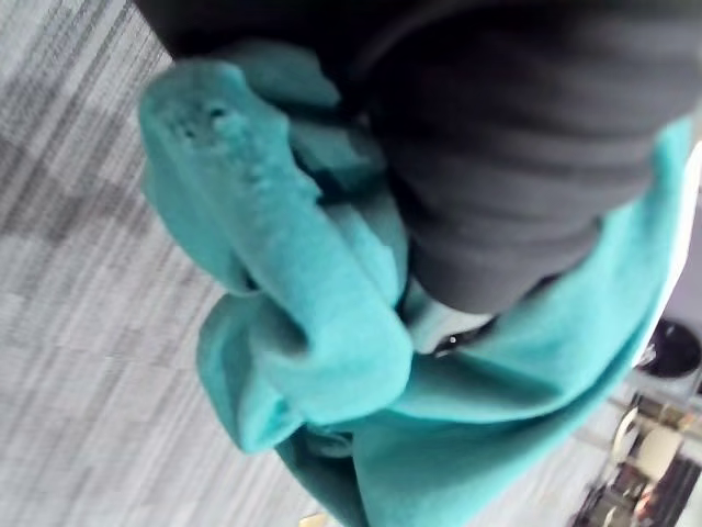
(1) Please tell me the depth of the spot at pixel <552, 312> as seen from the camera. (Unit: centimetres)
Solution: 7.6 cm
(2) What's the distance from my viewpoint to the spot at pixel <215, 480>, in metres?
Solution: 0.840 m
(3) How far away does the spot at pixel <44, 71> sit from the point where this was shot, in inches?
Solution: 17.3 in
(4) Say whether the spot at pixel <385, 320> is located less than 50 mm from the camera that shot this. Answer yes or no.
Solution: No
